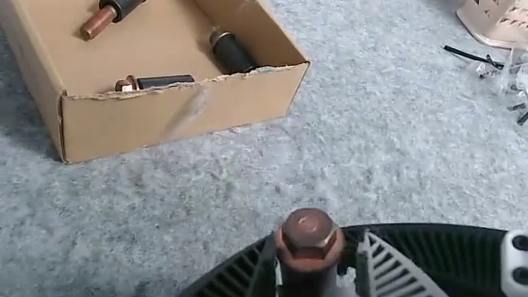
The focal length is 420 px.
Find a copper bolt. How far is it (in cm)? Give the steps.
Position in the image: (106, 16)
Edges: (82, 37), (113, 8)
Apparent span = √((113 − 82)² + (37 − 8)²) = 42 px
Real span ≈ 3.0 cm
Distance = focal length × real span ÷ apparent span = 420 × 3.0 ÷ 42 = 30.0 cm
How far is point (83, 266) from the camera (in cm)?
19.5
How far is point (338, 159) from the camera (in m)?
0.302
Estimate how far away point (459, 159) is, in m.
0.355
